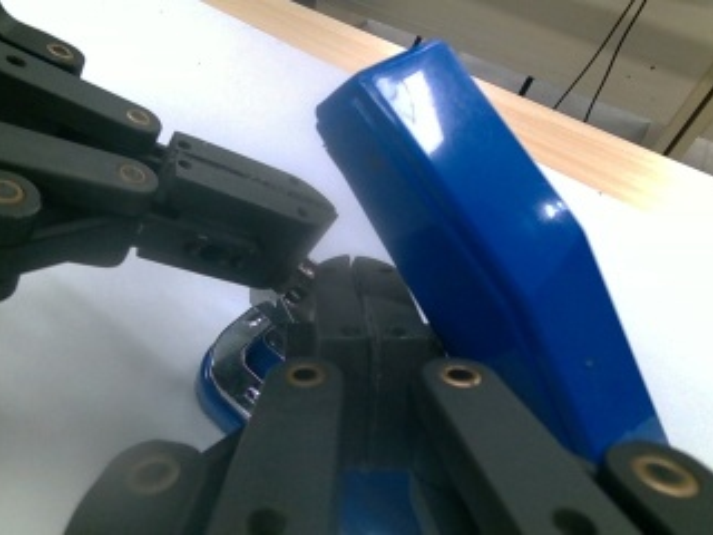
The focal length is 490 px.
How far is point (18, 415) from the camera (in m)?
0.134
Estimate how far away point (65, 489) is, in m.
0.122
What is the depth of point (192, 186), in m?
0.097
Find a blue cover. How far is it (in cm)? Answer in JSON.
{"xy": [475, 224], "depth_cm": 6.7}
